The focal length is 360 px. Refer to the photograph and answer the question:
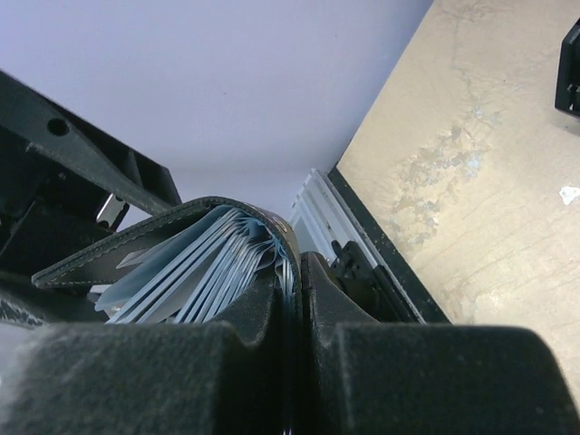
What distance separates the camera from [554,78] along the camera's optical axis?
0.355 metres

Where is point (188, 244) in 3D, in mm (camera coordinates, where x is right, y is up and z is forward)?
(-46, -9, 151)

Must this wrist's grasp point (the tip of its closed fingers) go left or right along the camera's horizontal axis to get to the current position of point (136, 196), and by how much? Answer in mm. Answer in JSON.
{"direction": "left", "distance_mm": 72}

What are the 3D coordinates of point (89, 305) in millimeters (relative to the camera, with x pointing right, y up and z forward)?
(-108, -43, 183)

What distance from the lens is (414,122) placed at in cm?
50.8

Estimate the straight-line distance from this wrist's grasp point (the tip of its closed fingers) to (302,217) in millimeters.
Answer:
566

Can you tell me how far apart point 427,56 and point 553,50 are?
178 mm

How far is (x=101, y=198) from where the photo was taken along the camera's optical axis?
0.711 ft

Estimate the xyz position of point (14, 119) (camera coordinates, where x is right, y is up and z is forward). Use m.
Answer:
(-0.128, 0.047, 0.159)

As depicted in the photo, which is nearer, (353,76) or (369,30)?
(369,30)

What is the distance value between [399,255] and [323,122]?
0.942ft

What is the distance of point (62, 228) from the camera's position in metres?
0.197

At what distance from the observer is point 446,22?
19.22 inches

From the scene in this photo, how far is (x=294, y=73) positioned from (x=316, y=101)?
0.066 metres

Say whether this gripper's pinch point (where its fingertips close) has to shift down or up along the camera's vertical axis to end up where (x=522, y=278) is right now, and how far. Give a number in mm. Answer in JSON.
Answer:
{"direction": "down", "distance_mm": 40}

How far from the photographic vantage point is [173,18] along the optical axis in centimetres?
47.0

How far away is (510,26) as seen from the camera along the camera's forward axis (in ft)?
1.328

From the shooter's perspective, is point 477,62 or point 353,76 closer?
point 477,62

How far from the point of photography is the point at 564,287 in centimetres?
31.7

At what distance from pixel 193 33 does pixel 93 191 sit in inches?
14.49

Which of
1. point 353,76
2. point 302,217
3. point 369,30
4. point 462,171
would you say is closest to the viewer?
point 462,171

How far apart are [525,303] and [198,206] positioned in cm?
34.0

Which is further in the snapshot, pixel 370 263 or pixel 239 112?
pixel 239 112

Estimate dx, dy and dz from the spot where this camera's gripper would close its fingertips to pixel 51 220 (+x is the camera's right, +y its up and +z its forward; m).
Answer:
(-0.133, 0.017, 0.043)

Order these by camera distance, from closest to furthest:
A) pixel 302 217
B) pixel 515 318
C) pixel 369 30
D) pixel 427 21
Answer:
pixel 515 318 < pixel 427 21 < pixel 369 30 < pixel 302 217

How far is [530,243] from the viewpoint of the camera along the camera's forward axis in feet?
1.140

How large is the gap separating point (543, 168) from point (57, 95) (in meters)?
0.600
